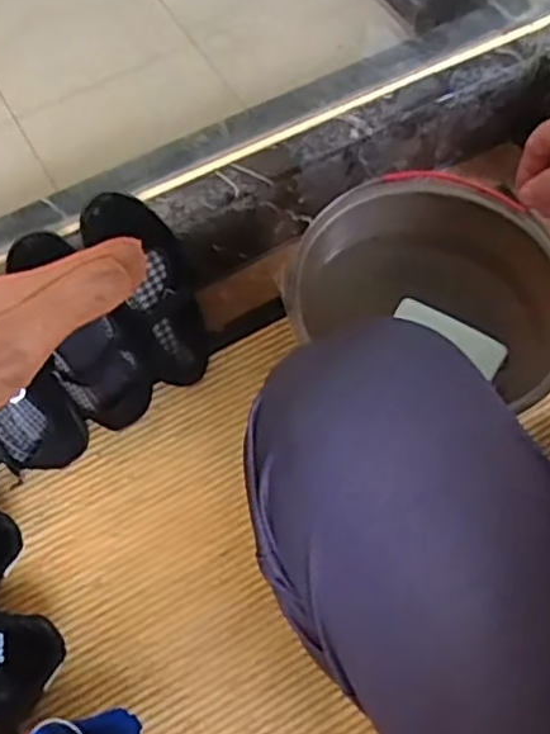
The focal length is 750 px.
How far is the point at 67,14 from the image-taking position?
1.199m

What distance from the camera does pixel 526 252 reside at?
767 millimetres

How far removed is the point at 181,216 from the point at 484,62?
432 millimetres

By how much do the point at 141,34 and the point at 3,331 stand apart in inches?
24.19

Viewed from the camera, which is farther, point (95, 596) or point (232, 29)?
point (232, 29)

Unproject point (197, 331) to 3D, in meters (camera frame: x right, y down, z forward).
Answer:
(-0.091, -0.041, 0.868)

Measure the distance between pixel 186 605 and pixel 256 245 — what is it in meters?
0.441

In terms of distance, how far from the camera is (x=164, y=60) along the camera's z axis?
111.5 cm

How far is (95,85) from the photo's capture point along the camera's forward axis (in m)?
1.129

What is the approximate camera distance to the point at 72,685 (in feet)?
2.420

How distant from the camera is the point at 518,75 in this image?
94.3cm

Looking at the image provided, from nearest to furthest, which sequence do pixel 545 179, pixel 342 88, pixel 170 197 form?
pixel 545 179 < pixel 170 197 < pixel 342 88

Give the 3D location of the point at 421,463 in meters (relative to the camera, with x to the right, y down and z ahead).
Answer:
(0.063, 0.042, 0.326)

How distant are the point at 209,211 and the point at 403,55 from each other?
0.336 metres

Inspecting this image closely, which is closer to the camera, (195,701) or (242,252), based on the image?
(195,701)

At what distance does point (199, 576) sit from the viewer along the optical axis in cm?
78.2

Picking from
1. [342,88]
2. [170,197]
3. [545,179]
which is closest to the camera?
[545,179]

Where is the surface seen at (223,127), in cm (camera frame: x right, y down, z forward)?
(-5.9, -27.2, 84.7)

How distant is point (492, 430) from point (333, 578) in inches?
3.89

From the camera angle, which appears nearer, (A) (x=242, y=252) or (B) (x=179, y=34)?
(A) (x=242, y=252)

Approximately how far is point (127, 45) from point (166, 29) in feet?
0.237

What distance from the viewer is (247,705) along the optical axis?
2.403ft

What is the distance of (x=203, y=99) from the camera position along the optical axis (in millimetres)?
1124
